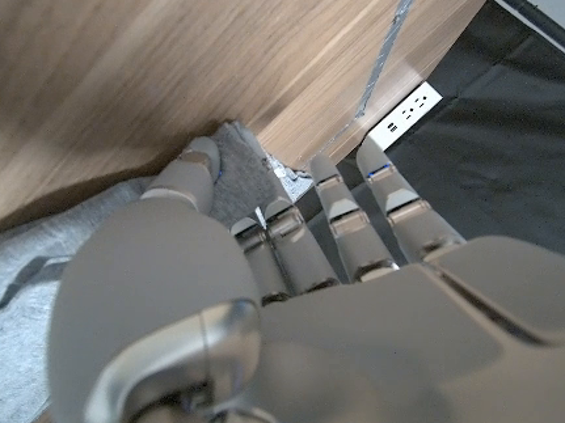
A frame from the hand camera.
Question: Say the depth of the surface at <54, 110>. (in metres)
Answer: Approximately 0.062 m.

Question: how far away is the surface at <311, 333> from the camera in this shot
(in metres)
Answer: Looks like 0.062 m.

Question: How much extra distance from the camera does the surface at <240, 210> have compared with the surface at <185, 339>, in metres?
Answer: Roughly 0.078 m farther from the camera.

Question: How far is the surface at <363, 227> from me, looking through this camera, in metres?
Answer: It's about 0.132 m away.

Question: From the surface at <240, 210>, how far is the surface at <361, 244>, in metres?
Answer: Around 0.052 m.

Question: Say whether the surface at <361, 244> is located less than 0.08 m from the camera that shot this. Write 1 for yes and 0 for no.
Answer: 0

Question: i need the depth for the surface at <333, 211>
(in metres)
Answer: Its depth is about 0.141 m.

